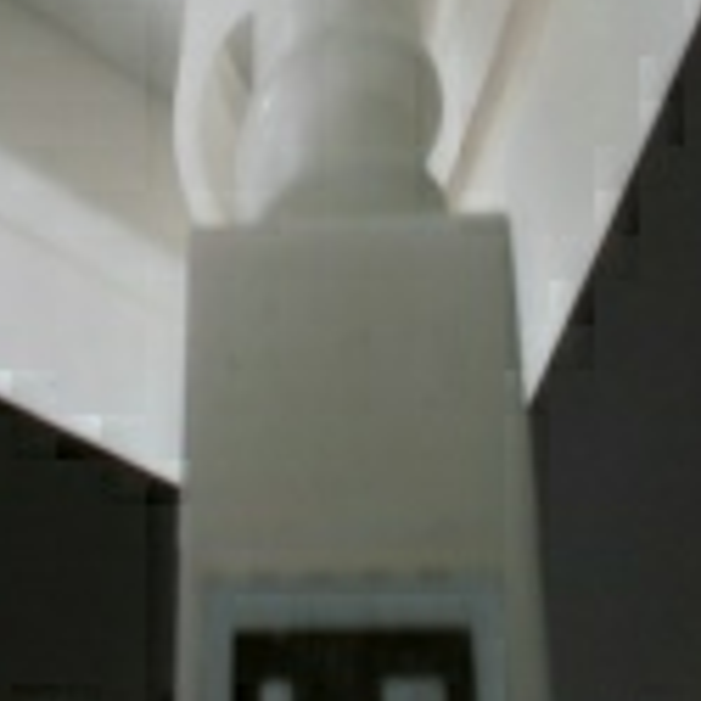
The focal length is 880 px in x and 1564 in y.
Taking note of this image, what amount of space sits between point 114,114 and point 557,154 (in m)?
0.072

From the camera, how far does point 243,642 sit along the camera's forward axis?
0.238 feet

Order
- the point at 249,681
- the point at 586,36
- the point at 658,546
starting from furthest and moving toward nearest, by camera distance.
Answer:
the point at 658,546, the point at 586,36, the point at 249,681

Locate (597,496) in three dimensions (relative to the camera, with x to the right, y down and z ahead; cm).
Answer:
(5.5, 1.8, 20.3)

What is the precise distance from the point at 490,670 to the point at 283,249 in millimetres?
28

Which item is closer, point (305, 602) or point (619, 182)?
point (305, 602)

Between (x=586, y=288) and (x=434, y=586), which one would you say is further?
(x=586, y=288)

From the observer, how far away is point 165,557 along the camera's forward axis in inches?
7.98

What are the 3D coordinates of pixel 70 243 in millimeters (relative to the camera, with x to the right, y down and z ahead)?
(-44, -9, 137)

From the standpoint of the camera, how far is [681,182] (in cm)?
17.5

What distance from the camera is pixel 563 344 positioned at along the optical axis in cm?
18.7

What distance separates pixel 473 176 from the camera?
0.455ft

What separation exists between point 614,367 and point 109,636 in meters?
0.121

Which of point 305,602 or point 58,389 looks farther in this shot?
point 58,389

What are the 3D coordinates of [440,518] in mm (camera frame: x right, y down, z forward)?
(8, 8, 76)

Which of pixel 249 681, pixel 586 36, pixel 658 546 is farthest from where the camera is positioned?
pixel 658 546

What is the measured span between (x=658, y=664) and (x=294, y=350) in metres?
0.172

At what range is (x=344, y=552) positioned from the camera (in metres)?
0.074

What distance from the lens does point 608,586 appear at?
0.702 ft

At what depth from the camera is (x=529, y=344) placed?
0.150m

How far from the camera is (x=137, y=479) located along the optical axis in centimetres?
19.3

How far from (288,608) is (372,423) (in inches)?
0.46

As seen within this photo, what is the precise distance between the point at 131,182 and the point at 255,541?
0.250 feet
